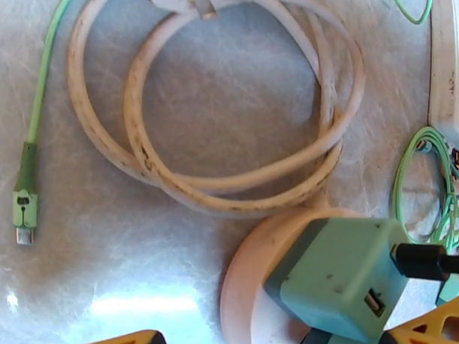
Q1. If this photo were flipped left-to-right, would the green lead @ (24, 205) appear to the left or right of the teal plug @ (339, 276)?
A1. right

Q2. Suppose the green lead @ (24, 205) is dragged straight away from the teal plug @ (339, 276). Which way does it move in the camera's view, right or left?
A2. left

